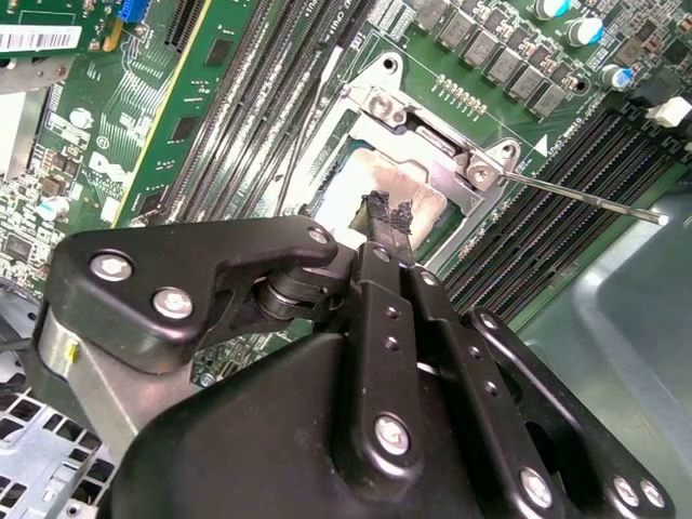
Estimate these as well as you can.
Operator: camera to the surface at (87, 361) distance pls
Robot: The surface at (87, 361) sits about 67 millimeters away.
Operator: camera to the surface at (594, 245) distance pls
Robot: The surface at (594, 245) sits about 181 millimeters away.
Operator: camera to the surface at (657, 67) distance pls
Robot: The surface at (657, 67) sits about 148 millimeters away.
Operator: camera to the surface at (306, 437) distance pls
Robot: The surface at (306, 437) sits about 64 millimeters away.
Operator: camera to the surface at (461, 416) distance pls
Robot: The surface at (461, 416) sits about 81 millimeters away.
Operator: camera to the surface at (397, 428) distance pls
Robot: The surface at (397, 428) sits about 65 millimeters away.
